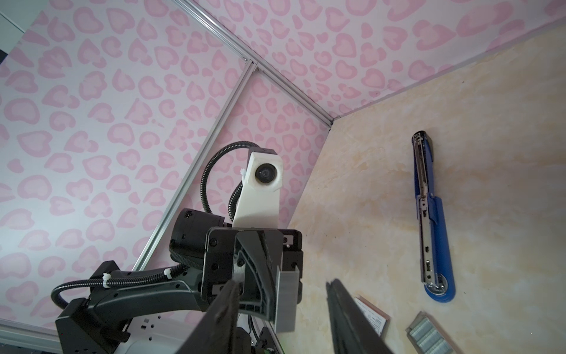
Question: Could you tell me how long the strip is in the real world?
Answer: 3.8 cm.

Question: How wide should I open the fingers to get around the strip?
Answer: 1.4 cm.

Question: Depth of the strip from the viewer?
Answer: 12.1 cm.

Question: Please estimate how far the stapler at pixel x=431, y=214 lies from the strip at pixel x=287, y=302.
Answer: 31.0 cm.

